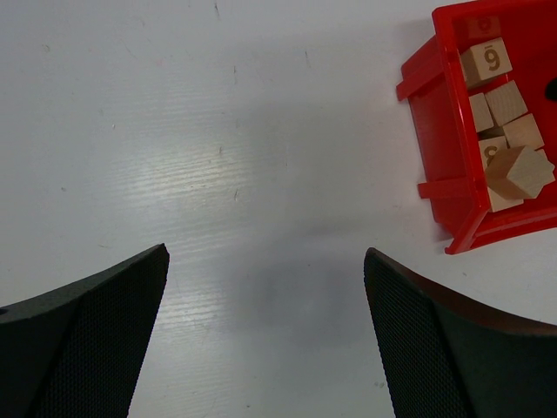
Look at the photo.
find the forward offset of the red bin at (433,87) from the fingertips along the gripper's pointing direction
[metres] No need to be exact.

0.15 m

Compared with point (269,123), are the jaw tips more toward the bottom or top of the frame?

bottom

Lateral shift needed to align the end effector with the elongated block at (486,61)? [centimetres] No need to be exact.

18 cm to the right

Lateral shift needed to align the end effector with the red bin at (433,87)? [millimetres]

122 mm to the right

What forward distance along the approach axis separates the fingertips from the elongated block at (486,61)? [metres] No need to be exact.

0.19 m

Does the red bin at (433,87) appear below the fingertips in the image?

no

